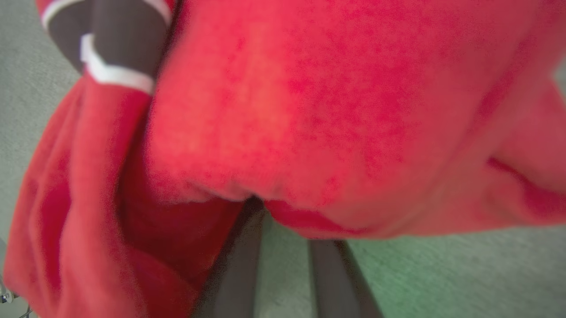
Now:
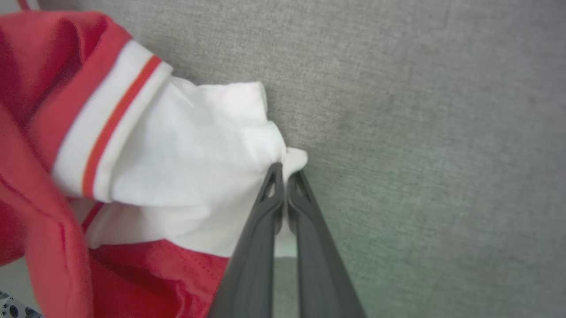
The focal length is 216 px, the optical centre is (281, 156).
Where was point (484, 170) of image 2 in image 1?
out of view
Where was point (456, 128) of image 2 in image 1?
out of view
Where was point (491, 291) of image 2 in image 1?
out of view
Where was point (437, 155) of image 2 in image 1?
out of view
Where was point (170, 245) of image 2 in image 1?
out of view
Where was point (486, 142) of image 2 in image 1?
out of view
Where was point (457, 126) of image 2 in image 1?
out of view
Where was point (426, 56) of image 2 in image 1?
out of view
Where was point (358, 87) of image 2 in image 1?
out of view
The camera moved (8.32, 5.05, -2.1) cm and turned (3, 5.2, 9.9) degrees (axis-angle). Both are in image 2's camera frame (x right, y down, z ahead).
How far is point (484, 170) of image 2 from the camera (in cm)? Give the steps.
In image 1: out of view, so can't triangulate
Estimated depth ~ 9.1 cm
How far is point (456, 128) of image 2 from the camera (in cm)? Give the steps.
In image 1: out of view, so can't triangulate
Estimated depth ~ 9.2 cm
